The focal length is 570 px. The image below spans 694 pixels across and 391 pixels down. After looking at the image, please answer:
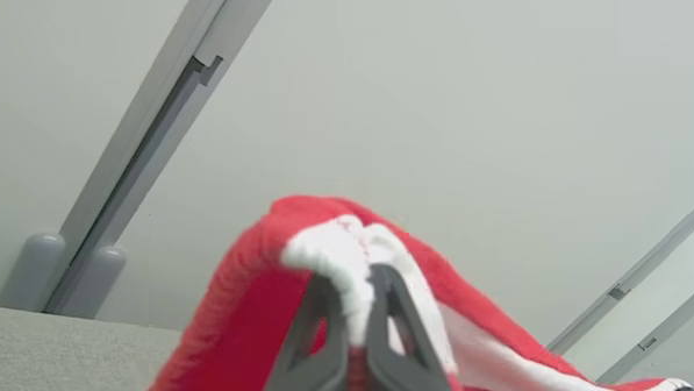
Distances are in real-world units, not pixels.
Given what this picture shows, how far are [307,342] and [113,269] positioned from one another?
66.6 centimetres

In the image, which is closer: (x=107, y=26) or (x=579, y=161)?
(x=107, y=26)

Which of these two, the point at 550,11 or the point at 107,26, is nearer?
the point at 107,26

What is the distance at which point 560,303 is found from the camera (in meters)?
1.198

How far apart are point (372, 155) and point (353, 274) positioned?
665mm

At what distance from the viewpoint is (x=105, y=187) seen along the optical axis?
633 millimetres

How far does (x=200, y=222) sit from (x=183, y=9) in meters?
0.260

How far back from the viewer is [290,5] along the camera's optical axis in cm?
59.7

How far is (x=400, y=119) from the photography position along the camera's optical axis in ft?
2.417

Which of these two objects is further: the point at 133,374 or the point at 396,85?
the point at 396,85

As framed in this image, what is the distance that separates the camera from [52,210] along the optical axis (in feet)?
2.036

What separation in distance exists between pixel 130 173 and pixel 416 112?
0.353 meters

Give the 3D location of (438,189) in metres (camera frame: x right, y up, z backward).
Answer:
(0.137, 0.010, -0.842)

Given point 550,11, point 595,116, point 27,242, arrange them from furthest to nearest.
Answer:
point 595,116 > point 550,11 > point 27,242

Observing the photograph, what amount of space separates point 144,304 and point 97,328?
0.361 meters

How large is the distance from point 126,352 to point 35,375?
6.9 centimetres

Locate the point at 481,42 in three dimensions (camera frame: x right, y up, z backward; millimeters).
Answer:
(168, 190, -715)

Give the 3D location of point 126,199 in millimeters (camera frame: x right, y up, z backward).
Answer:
(-249, -5, -654)

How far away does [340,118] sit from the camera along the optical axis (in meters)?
0.701

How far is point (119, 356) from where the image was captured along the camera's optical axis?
0.388m

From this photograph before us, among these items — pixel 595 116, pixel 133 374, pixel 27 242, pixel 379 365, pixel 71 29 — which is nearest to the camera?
pixel 379 365

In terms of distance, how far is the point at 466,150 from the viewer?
81.6 cm

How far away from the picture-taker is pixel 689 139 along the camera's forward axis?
102.2cm
